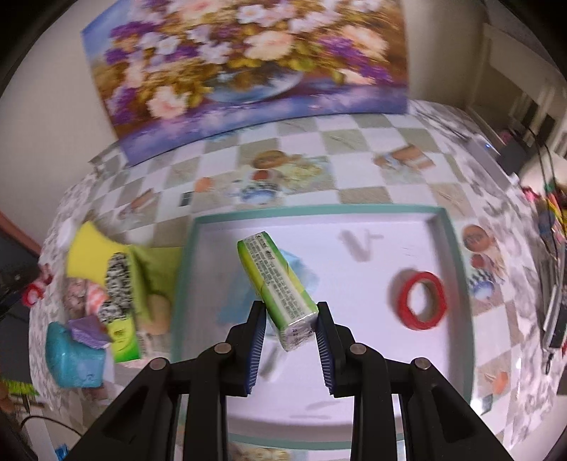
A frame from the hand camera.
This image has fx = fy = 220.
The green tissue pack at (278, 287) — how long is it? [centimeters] 7.1 centimeters
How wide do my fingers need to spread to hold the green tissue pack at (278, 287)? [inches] 0.9 inches
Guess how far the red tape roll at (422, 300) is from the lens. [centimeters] 18.8 centimeters
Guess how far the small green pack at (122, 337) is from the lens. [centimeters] 19.0 centimeters
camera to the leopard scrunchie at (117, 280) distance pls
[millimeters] 173 millimeters
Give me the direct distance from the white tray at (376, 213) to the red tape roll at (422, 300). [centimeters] 10.4 centimeters
